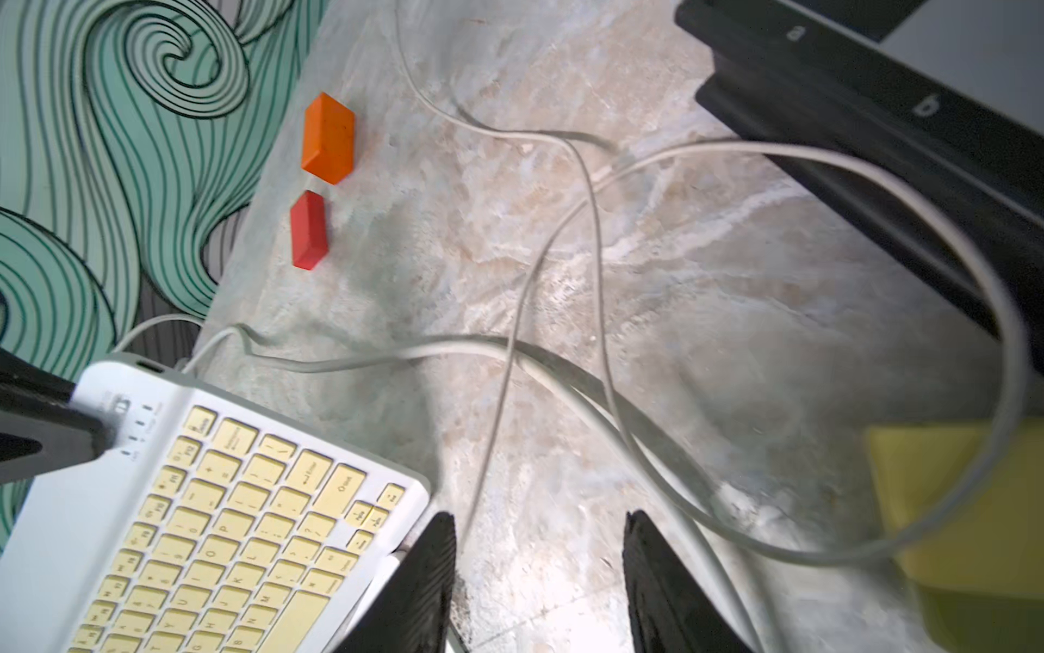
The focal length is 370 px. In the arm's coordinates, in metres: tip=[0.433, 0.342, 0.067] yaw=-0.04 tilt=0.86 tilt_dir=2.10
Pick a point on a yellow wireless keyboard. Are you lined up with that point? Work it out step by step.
Yellow wireless keyboard: pixel (215, 540)
Going straight down, the gripper lands at: (615, 492)
Error right in the image ≈ -0.177 m
Error up in the image ≈ -0.029 m
Image right, in the arm's axes = (cos(yaw), sin(yaw)) = (cos(-0.04), sin(-0.04)) = (0.999, -0.040)
Image up, in the arm's axes = (-sin(yaw), cos(yaw)) = (0.040, 0.999)
Move = error right × image right + error up × image up = -0.177 × (0.999, -0.040) + (-0.029) × (0.040, 0.999) = (-0.178, -0.022) m
New position = tip + move = (0.433, 0.342) + (-0.178, -0.022) = (0.255, 0.320) m
Distance to move = √((-0.178)² + (-0.022)²) = 0.179 m
Lined up (within 0.02 m)? 0.179 ≥ 0.02, so no
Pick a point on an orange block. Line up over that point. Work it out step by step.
Orange block: pixel (328, 157)
Going straight down, the gripper lands at: (615, 492)
Error right in the image ≈ -0.226 m
Error up in the image ≈ 0.215 m
Image right, in the arm's axes = (cos(yaw), sin(yaw)) = (cos(-0.04), sin(-0.04)) = (0.999, -0.040)
Image up, in the arm's axes = (-sin(yaw), cos(yaw)) = (0.040, 0.999)
Move = error right × image right + error up × image up = -0.226 × (0.999, -0.040) + 0.215 × (0.040, 0.999) = (-0.217, 0.224) m
New position = tip + move = (0.433, 0.342) + (-0.217, 0.224) = (0.216, 0.566) m
Distance to move = √((-0.217)² + 0.224²) = 0.312 m
Lined up before the move (within 0.02 m)? 0.312 ≥ 0.02, so no
